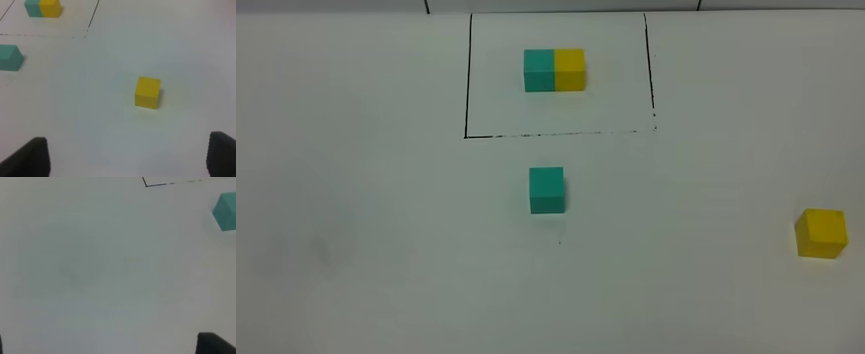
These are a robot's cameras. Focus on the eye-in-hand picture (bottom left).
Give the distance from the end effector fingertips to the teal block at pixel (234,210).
The straight-line distance between the gripper tips and the teal block at pixel (234,210) is 15.5 in.
